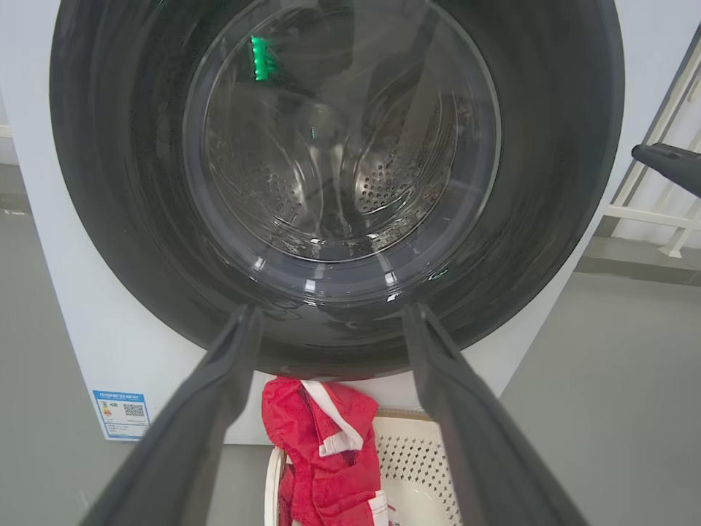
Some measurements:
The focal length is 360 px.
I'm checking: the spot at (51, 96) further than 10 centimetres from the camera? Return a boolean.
true
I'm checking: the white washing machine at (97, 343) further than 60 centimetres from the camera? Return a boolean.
false
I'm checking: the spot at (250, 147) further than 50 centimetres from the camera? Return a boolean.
false
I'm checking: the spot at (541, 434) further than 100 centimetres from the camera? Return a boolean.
false
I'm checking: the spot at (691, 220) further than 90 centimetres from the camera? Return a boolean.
true
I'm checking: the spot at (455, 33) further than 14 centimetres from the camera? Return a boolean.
true
